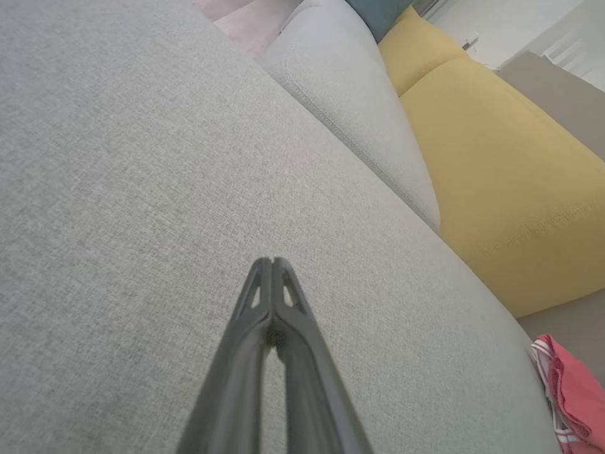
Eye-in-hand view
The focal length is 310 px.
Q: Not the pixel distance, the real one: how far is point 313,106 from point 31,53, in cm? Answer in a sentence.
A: The distance separating point 313,106 and point 31,53 is roughly 49.0 cm.
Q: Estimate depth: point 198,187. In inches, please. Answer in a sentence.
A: Relative to the camera, point 198,187 sits at a depth of 7.5 in.
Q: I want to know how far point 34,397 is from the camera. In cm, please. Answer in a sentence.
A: The camera is separated from point 34,397 by 9.7 cm.
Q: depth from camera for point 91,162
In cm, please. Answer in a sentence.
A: The camera is separated from point 91,162 by 15.0 cm.
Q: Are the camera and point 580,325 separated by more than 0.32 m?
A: Yes
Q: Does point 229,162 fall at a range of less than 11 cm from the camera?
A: No
